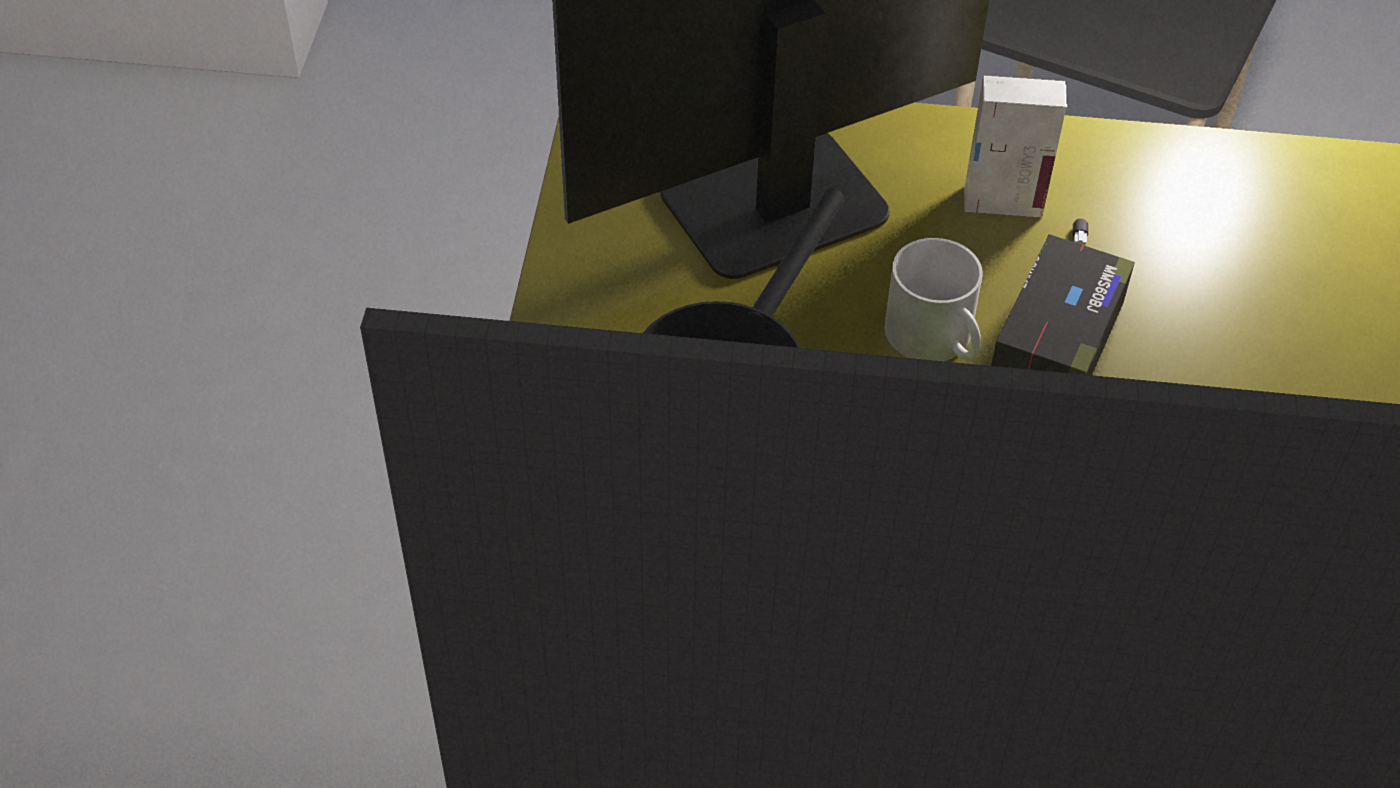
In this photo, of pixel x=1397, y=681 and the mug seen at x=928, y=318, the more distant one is the mug seen at x=928, y=318.
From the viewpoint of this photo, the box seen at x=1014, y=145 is 1.99 meters away.
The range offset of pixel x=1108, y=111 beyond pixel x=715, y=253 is 1.55 meters.
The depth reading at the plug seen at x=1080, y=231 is 2.04 meters.
